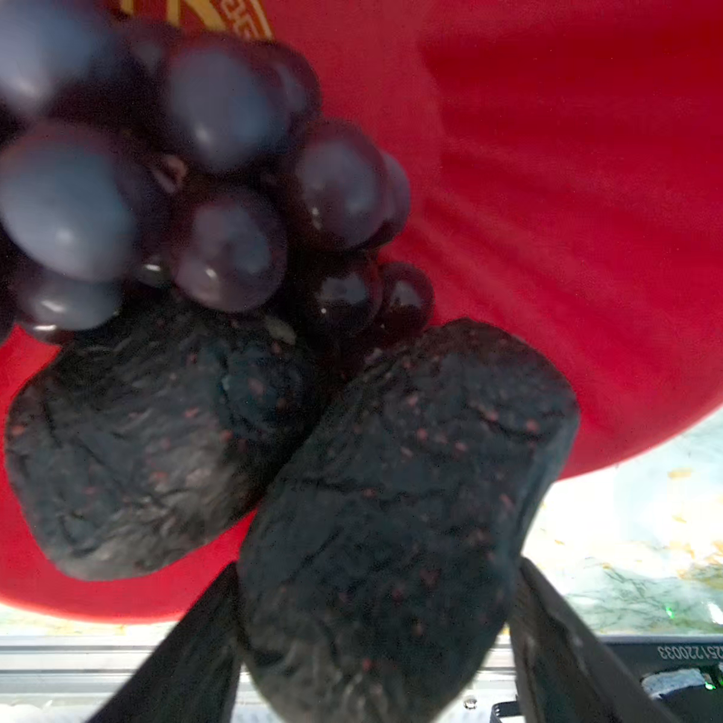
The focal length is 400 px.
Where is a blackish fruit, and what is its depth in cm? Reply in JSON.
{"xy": [157, 425], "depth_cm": 7.1}
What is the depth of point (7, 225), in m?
0.049
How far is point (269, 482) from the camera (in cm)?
8.1
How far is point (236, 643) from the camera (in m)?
0.081
